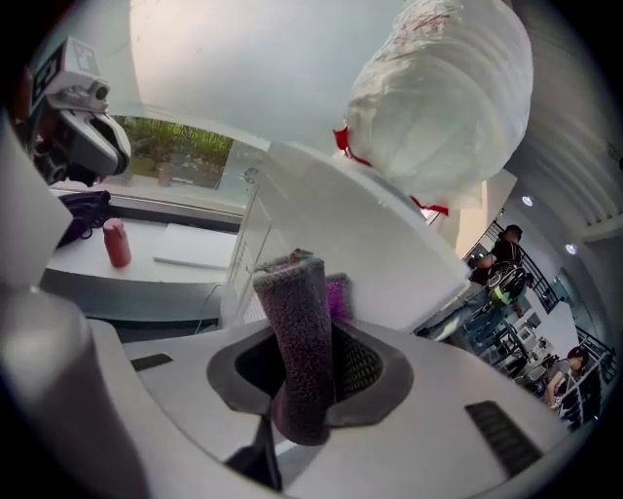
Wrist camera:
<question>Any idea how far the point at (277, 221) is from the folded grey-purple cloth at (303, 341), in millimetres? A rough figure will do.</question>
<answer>132 mm</answer>
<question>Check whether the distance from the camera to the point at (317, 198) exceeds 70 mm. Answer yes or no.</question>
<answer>yes</answer>
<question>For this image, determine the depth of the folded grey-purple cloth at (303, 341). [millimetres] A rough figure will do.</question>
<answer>68 mm</answer>
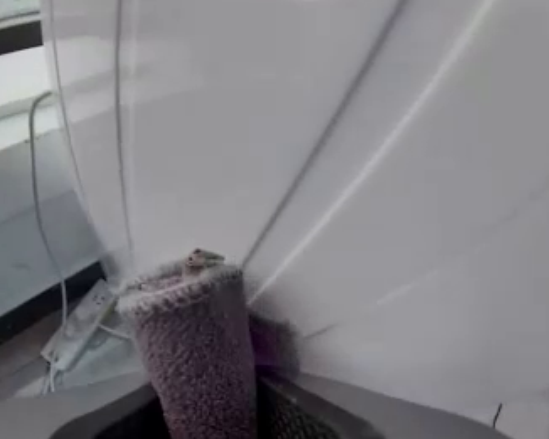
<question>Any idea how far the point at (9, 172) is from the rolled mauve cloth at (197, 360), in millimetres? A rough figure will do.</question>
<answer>289 mm</answer>
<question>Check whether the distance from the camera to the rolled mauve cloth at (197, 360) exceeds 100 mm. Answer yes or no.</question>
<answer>no</answer>
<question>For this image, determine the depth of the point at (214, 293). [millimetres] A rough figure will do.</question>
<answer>65 mm</answer>
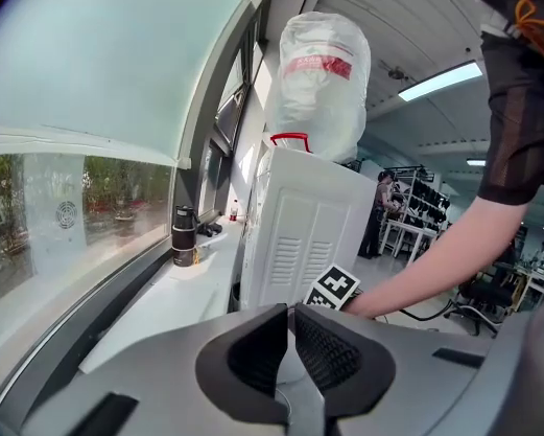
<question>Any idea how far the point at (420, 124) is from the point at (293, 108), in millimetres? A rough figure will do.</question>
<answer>3765 mm</answer>
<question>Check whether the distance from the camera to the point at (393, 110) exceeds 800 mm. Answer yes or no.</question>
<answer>yes</answer>
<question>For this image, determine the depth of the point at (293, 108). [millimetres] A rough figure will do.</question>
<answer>333 mm</answer>
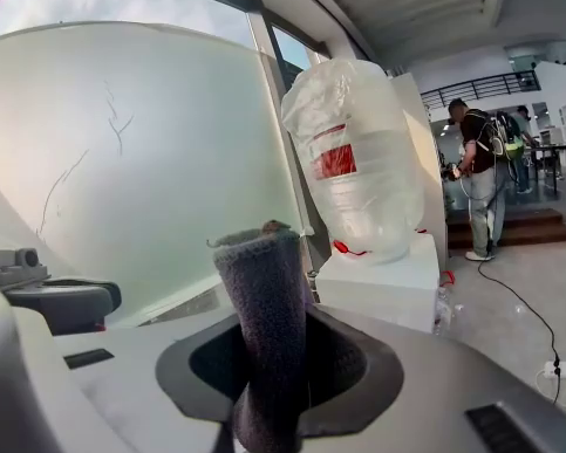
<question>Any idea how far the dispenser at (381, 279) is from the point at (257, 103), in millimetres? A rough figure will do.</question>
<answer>1029 mm</answer>
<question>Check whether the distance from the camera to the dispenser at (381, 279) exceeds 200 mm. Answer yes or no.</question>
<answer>yes</answer>
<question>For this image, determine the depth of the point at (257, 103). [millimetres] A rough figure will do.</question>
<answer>870 mm</answer>
